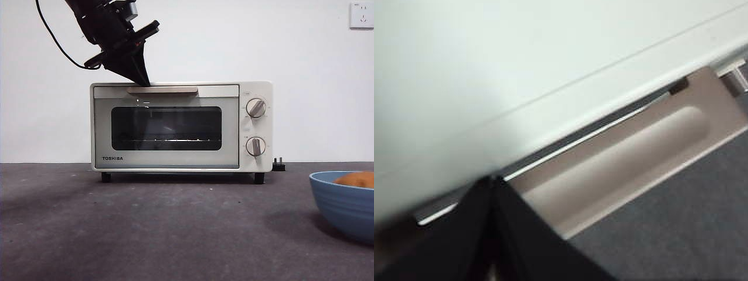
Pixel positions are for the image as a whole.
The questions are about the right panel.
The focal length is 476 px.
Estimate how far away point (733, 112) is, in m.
0.165
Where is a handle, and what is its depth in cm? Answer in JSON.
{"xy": [641, 153], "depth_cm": 15.4}
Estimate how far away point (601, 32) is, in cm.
13.6
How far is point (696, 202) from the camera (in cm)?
36.8
